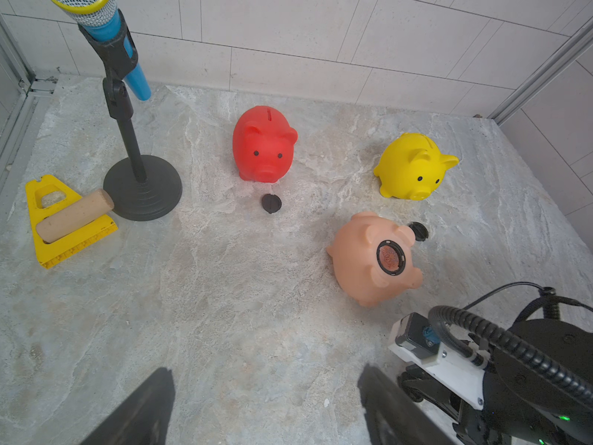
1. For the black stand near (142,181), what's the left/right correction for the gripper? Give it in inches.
7.4 inches to the left.
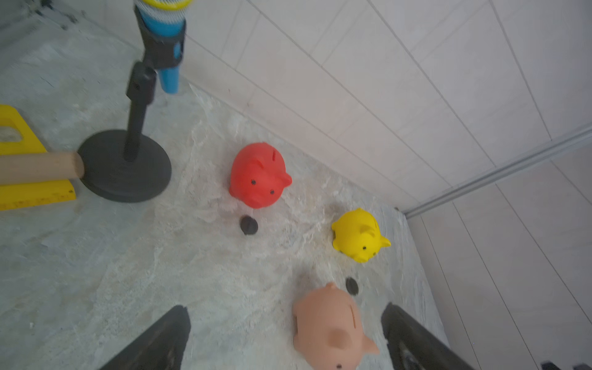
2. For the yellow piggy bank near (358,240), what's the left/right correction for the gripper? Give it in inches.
6.3 inches to the right.
